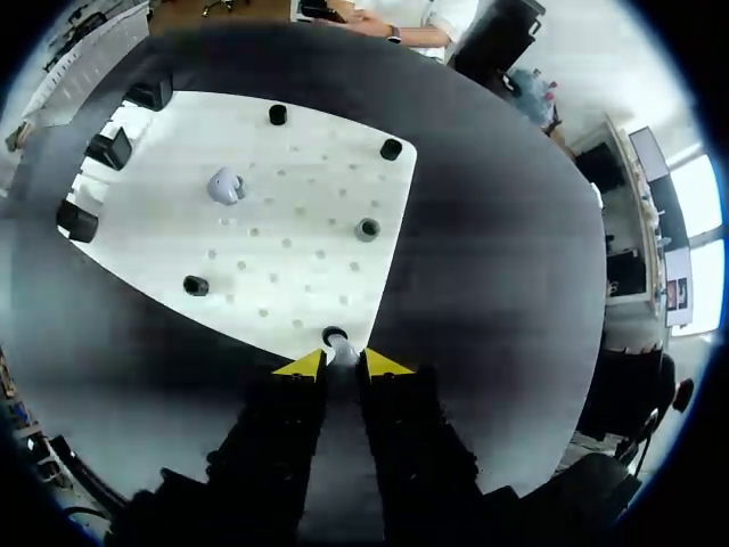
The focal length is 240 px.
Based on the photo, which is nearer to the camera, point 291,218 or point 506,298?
point 291,218

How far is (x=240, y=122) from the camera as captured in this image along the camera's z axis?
13.5cm

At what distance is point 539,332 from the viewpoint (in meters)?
0.17

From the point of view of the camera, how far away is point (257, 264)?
0.409 ft

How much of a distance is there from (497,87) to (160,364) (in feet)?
6.80

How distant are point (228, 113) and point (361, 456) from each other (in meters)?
0.26

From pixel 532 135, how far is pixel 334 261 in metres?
0.31

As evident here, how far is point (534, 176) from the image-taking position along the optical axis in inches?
7.65

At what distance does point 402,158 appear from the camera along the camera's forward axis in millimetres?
152

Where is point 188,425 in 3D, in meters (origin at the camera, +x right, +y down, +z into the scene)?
(-0.107, 0.105, 0.105)

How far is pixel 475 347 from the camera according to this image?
5.86 inches

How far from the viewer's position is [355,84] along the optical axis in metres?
0.17

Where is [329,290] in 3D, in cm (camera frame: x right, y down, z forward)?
(-1.2, 1.3, 13.0)

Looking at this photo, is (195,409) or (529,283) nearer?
(195,409)

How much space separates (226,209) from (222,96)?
105 mm

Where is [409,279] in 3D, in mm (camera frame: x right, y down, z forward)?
(36, 9, 146)

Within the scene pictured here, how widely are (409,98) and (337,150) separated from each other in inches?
4.02

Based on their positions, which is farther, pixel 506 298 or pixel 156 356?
pixel 506 298

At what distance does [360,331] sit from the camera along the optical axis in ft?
0.43

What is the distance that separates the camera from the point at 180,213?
11.9 cm

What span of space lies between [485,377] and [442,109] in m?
0.23
